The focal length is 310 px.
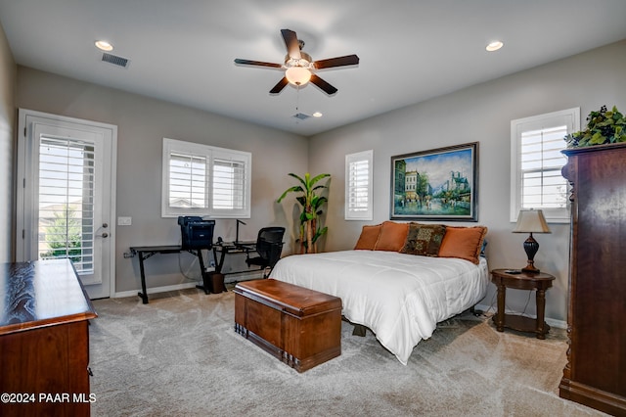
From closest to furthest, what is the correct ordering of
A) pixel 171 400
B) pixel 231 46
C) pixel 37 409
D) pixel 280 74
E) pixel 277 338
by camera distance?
pixel 37 409 < pixel 171 400 < pixel 277 338 < pixel 231 46 < pixel 280 74

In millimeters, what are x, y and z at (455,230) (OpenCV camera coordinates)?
(1831, 283, 4008)

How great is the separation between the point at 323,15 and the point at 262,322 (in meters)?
2.80

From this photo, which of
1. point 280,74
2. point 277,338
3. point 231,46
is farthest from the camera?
point 280,74

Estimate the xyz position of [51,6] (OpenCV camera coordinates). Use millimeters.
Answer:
(-2292, -1769, 2729)

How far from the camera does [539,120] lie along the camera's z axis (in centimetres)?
365

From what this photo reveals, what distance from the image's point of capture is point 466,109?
434 centimetres

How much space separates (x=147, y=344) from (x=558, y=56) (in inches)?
206

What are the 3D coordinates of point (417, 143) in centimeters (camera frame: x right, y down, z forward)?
(164, -103, 491)

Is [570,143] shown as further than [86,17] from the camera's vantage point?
No

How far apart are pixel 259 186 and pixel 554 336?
16.0ft

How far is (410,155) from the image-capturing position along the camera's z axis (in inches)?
195

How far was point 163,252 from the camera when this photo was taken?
4.38 metres

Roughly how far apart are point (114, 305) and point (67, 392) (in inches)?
137

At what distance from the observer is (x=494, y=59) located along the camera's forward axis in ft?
11.6

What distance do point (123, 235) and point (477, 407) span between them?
4.67m

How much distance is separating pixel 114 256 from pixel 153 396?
9.91 feet

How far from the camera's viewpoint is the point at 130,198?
461 cm

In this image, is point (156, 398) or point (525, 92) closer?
point (156, 398)

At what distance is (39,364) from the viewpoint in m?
1.06

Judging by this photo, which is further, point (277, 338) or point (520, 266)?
point (520, 266)

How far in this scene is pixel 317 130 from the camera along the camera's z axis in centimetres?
655

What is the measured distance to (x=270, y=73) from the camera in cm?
397
